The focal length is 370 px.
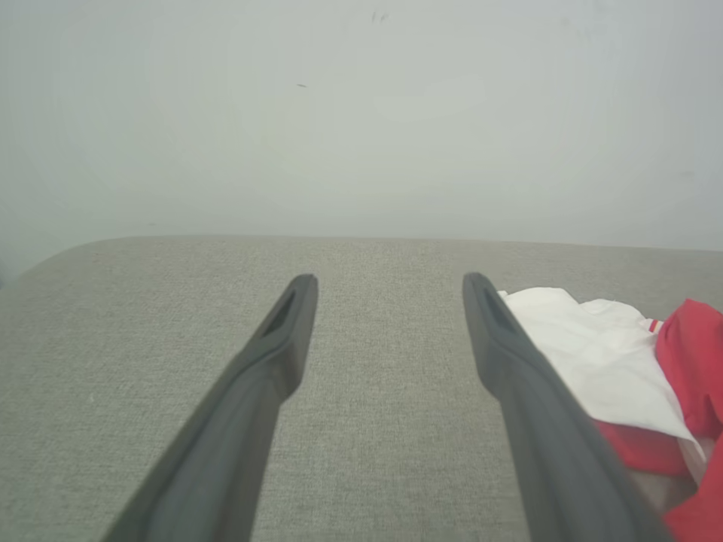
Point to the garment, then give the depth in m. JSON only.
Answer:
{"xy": [713, 391], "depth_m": 0.184}

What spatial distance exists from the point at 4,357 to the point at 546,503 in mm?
383

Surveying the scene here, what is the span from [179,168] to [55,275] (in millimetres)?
255

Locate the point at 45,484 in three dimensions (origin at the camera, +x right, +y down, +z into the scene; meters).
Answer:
(-0.171, 0.116, 0.211)

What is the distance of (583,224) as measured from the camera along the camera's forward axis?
610 millimetres

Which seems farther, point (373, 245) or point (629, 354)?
point (373, 245)

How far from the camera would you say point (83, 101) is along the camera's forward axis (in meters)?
0.55

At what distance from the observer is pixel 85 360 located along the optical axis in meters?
0.29

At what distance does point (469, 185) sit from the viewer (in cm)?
58.3

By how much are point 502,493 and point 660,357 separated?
14.2 centimetres

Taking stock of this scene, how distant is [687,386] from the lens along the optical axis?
7.91 inches

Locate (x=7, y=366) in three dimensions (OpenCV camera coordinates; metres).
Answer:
(-0.258, 0.070, 0.286)

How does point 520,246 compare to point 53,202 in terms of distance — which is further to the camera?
point 53,202

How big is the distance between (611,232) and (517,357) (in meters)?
0.69

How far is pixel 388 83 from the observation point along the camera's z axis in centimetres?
51.3

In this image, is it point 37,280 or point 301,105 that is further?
point 301,105

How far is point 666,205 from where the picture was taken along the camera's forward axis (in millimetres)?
585

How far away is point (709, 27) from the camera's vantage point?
444 millimetres
